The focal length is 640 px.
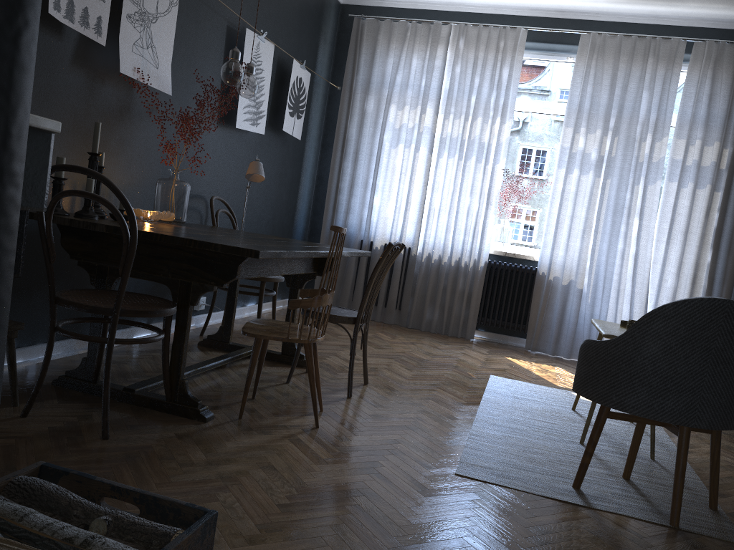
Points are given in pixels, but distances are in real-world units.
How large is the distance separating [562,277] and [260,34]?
10.3ft

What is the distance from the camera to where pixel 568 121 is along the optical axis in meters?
5.47

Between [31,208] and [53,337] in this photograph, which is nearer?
[31,208]

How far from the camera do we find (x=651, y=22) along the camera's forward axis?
542cm

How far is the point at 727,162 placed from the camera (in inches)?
204

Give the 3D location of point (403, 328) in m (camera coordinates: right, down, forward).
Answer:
(0.33, 0.40, 5.85)

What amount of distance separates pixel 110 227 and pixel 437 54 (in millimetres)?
4167

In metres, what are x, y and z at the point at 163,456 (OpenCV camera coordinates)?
(-0.68, 0.58, 2.14)

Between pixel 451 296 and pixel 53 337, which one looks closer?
pixel 53 337

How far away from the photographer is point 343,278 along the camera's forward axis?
6.06 metres

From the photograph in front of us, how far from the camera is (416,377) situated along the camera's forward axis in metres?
3.90

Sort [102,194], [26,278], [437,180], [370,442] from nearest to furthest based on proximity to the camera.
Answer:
[370,442] < [26,278] < [102,194] < [437,180]

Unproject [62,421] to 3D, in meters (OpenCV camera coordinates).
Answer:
(-1.11, 0.50, 2.31)

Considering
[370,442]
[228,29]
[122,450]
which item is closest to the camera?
[122,450]

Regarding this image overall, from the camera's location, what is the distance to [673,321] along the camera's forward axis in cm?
214

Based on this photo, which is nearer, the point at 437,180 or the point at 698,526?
the point at 698,526

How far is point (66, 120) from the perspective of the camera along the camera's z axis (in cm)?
296

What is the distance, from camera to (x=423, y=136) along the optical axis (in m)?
5.83

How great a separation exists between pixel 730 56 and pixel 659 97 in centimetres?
60

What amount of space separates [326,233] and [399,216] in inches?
28.4

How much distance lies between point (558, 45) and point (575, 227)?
165 cm

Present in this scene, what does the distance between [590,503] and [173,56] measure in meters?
3.17

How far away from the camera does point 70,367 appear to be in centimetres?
301
